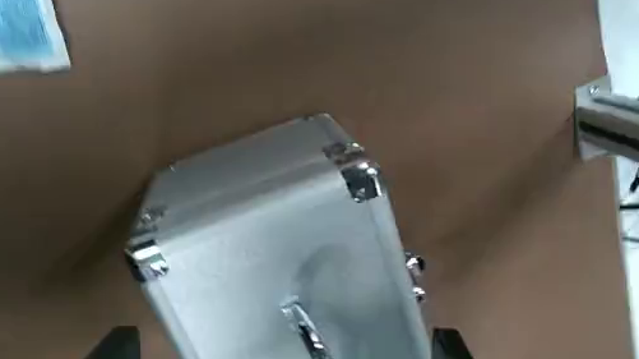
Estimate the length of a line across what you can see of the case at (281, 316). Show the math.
Actual size ≈ 15.1 cm
Endpoints: (179, 353), (409, 270)
Size in the image = √((409 − 179)² + (353 − 270)²) = 245 px
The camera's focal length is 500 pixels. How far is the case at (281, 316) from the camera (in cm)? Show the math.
Depth = focal length × actual size ÷ size in the image = 500 × 15.1 ÷ 245 = 30.8 cm
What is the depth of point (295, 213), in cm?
28.8
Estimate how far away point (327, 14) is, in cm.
40.7
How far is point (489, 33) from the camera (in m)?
0.439
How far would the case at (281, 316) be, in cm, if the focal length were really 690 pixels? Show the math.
Depth = focal length × actual size ÷ size in the image = 690 × 15.1 ÷ 245 = 42.5 cm
